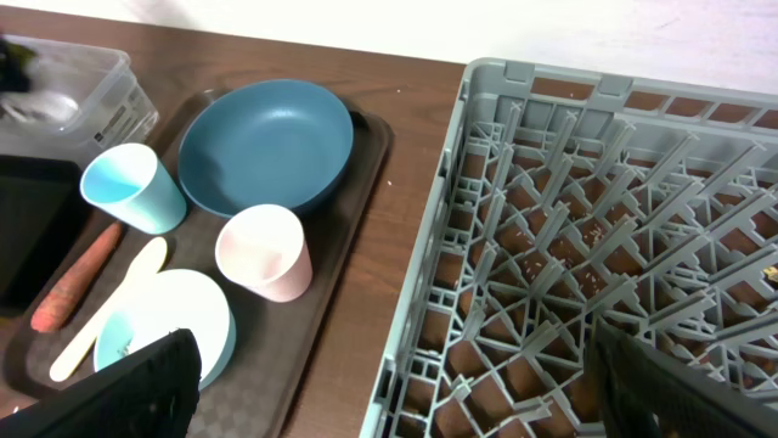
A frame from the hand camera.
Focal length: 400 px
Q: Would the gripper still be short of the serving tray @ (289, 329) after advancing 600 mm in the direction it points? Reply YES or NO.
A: NO
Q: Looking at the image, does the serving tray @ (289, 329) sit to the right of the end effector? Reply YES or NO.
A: NO
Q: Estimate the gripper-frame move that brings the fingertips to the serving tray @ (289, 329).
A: left by 95 mm, down by 190 mm, forward by 234 mm
